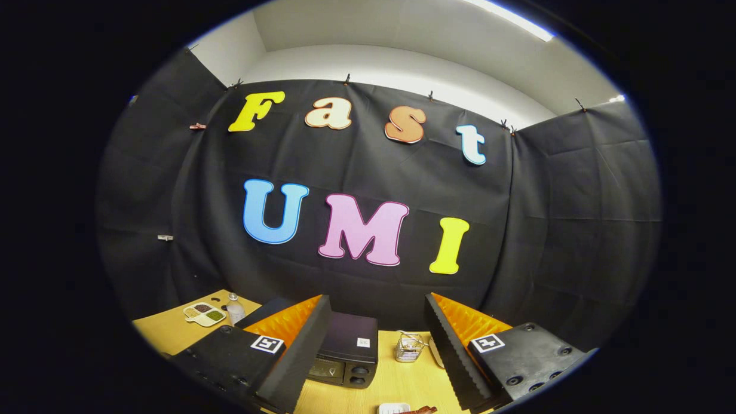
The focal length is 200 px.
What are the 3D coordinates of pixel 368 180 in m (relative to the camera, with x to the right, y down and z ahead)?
(0.003, -0.131, 0.843)

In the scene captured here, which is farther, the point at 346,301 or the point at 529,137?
the point at 529,137

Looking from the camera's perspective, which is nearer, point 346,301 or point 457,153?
point 346,301

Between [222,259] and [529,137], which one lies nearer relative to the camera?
[222,259]

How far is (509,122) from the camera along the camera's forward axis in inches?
41.91

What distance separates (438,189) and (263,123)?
0.971 meters

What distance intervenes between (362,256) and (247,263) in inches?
21.84

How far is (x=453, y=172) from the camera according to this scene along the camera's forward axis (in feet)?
2.955

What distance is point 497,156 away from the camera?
0.959 m

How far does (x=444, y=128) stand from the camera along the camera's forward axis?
3.073 feet

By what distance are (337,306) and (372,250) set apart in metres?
0.337

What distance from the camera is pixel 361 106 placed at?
0.890 meters

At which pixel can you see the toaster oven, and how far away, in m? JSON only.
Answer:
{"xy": [348, 350], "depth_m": 0.311}

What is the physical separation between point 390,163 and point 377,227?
13.25 inches

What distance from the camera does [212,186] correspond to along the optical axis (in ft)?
2.532

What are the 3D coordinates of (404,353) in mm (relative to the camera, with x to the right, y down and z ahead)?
(104, 511, 426)

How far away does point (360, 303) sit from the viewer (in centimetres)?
76.2

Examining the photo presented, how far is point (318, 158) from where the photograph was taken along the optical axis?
0.843 metres
